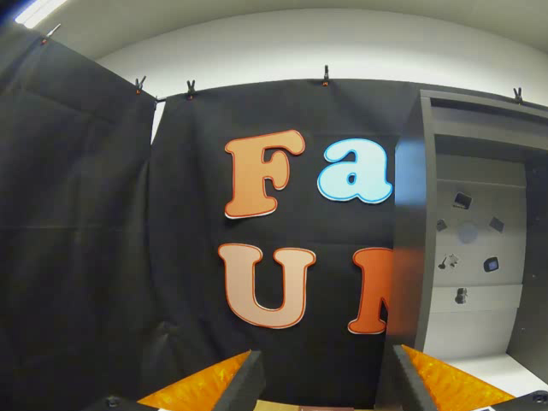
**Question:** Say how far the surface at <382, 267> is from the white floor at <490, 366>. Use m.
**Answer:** I'd say 0.455 meters.

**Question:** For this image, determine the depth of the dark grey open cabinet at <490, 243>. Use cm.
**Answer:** I'd estimate 51.7 centimeters.

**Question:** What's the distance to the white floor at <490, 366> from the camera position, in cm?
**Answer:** Somewhere near 39.4 centimeters.

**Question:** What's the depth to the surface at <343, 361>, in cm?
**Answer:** About 72.0 centimeters.

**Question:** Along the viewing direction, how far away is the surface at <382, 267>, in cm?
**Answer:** It's roughly 72.6 centimeters from the lens.

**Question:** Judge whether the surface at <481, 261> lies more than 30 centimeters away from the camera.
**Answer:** yes

